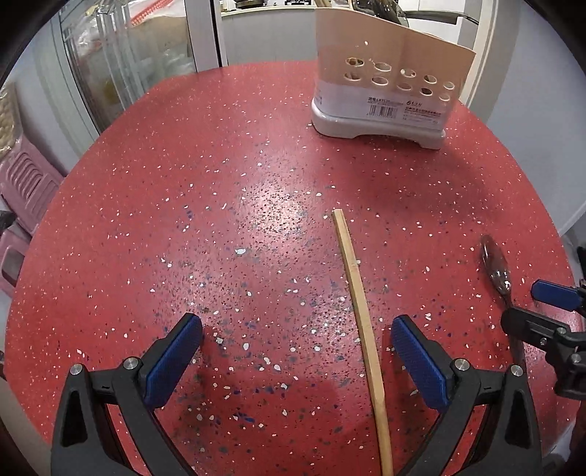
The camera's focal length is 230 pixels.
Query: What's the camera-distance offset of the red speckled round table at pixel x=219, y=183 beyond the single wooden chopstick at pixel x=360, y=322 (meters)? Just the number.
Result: 0.047
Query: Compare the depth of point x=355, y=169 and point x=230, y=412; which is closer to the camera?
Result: point x=230, y=412
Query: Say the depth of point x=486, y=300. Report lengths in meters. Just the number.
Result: 0.113
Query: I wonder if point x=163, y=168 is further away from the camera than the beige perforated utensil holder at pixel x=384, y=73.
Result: yep
